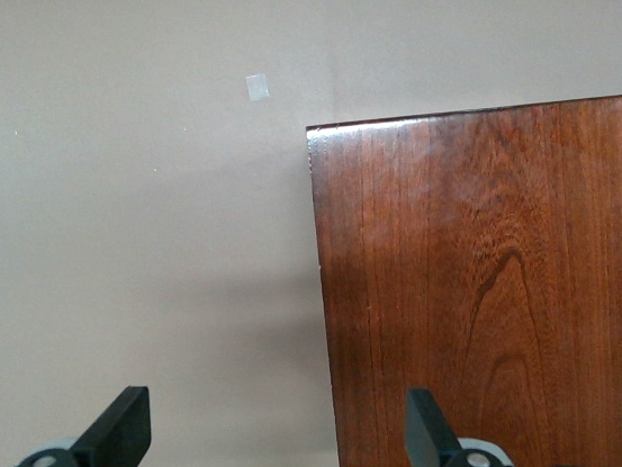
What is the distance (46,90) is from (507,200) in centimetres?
54.9

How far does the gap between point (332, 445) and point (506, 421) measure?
0.299 meters

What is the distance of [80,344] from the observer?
23.12 inches

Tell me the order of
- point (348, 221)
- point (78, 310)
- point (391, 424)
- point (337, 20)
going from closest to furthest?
1. point (348, 221)
2. point (391, 424)
3. point (337, 20)
4. point (78, 310)

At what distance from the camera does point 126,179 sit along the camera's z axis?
0.557 m

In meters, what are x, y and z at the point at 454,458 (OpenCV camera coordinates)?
(0.037, 0.057, 0.110)

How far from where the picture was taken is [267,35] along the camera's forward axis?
532mm

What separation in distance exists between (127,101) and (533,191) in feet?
1.545

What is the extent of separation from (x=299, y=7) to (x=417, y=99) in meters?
0.182

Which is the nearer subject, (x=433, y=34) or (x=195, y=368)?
(x=433, y=34)

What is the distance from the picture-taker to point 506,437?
0.376 meters

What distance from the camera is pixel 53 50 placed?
53.6 centimetres

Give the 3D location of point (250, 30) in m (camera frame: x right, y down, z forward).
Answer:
(-0.074, -0.247, 0.531)

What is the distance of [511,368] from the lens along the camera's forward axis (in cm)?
36.7

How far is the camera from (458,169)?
1.131 ft

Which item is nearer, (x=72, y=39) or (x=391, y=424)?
(x=391, y=424)

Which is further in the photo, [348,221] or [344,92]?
[344,92]

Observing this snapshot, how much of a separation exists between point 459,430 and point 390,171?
0.759 ft

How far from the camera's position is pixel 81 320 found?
58.3 cm

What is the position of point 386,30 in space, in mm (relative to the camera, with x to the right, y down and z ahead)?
(91, -245, 530)

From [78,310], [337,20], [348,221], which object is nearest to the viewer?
[348,221]

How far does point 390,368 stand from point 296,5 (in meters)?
0.430

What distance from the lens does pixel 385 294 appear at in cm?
35.9
